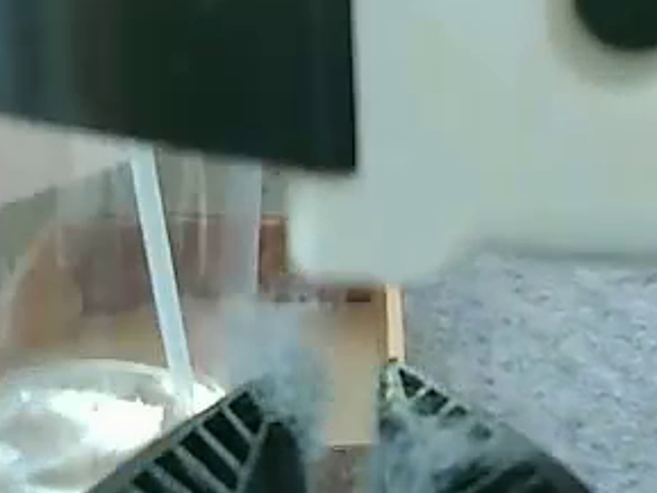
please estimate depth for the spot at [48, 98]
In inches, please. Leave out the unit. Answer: 3.3
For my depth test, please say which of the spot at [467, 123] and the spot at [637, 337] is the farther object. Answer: spot at [637, 337]
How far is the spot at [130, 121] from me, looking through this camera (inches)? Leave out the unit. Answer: 3.2
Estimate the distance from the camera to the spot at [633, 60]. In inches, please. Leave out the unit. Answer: 2.7
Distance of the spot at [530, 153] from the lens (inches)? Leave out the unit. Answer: 2.9
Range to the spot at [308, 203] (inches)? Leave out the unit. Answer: 3.1
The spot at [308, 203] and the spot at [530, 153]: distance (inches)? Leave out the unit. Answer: 0.7
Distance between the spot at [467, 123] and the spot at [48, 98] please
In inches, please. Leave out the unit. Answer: 1.4
